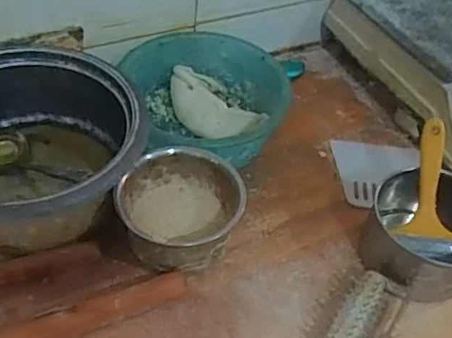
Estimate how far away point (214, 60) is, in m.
0.704
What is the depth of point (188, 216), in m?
0.584
